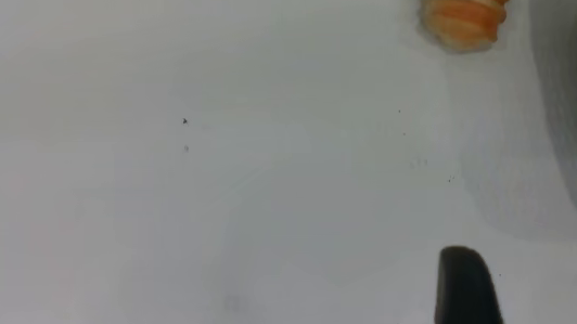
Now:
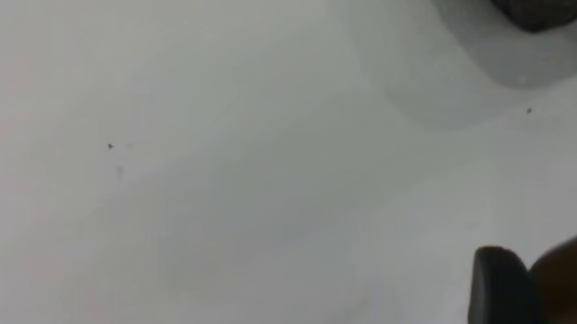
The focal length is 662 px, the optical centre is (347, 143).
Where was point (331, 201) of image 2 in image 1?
[374, 263]
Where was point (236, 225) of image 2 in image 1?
[277, 251]
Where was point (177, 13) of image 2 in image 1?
[292, 15]
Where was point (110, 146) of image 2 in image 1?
[184, 121]
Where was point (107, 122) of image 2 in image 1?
[190, 100]
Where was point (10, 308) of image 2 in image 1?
[41, 248]
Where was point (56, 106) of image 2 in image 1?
[147, 65]
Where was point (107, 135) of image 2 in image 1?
[186, 114]
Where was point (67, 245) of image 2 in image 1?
[114, 208]
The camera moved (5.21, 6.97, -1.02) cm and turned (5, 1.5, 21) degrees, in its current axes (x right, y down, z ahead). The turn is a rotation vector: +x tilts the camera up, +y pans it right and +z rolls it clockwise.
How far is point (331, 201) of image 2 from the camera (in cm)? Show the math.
Match in image 1: (374, 263)
Lens distortion: small
Corrected for the turn = (374, 263) rotated by (-5, -1.5, -21) degrees = (410, 307)
Shift in y = 307 − 201 = 106 px
Pixels from centre = 307 − 143 = 164 px
Depth = (focal length × move down − pixels from centre × move ahead) / shift = (662 × 6.97 − 164 × (-1.02)) / 106 = (4614.14 − (-167.28)) / 106 = 4781.42 / 106 = 45.1 cm
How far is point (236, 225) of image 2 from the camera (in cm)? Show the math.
Match in image 1: (277, 251)
Lens distortion: small
Corrected for the turn = (277, 251) rotated by (-5, -1.5, -21) degrees = (313, 332)
Shift in y = 332 − 225 = 107 px
Pixels from centre = 332 − 143 = 189 px
Depth = (focal length × move down − pixels from centre × move ahead) / shift = (662 × 6.97 − 189 × (-1.02)) / 107 = (4614.14 − (-192.78)) / 107 = 4806.92 / 107 = 44.9 cm
